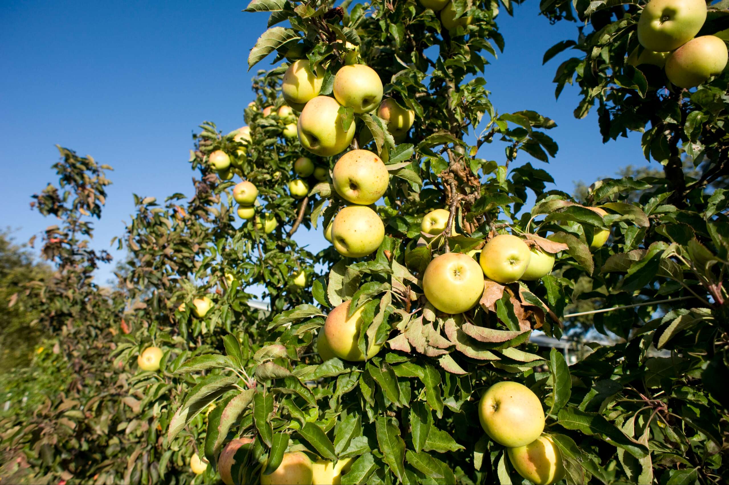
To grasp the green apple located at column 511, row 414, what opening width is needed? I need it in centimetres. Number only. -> 7.6
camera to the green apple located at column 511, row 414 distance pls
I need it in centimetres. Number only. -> 46.8
